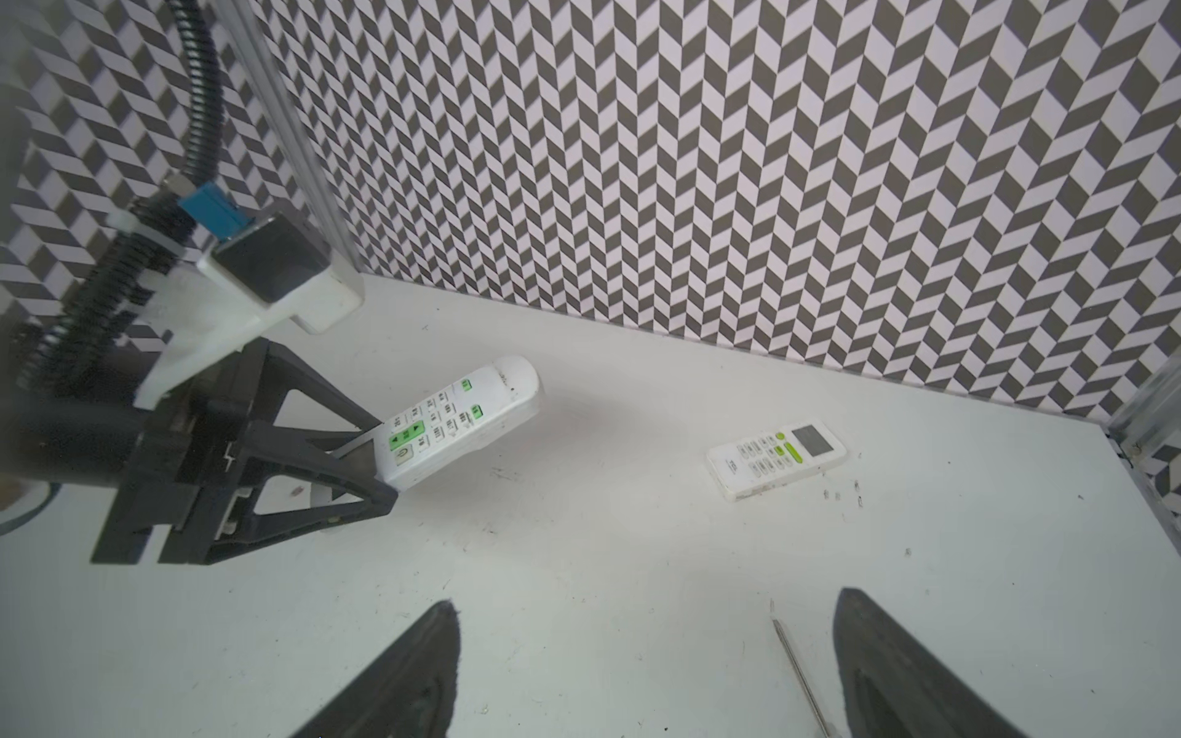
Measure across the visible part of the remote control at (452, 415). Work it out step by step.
Actual size ≈ 4.6 cm
Endpoints: (438, 390), (472, 451)
Size in the image = √((472 − 438)² + (451 − 390)²) = 70 px
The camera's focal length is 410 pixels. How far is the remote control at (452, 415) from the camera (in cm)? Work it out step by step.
Distance = focal length × actual size ÷ size in the image = 410 × 4.6 ÷ 70 = 26.9 cm
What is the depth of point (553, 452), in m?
0.443
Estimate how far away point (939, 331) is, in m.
0.485
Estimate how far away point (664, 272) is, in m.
0.567
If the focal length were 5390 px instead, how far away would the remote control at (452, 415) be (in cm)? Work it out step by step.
Distance = focal length × actual size ÷ size in the image = 5390 × 4.6 ÷ 70 = 354.2 cm
